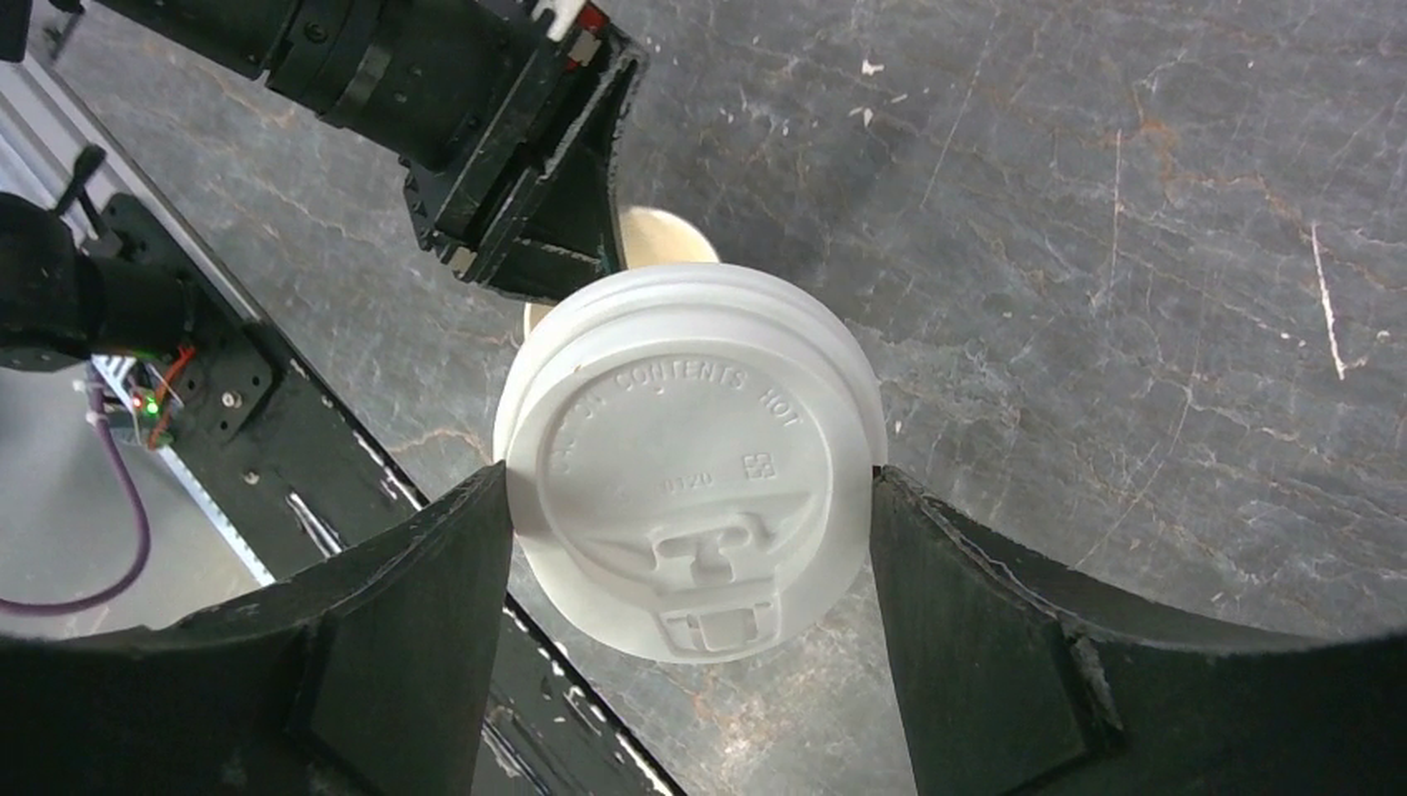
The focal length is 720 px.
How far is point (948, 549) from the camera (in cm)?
10.0
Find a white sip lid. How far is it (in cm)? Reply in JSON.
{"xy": [691, 443], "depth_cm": 14.3}
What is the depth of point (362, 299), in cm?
45.5
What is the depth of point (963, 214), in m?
0.352
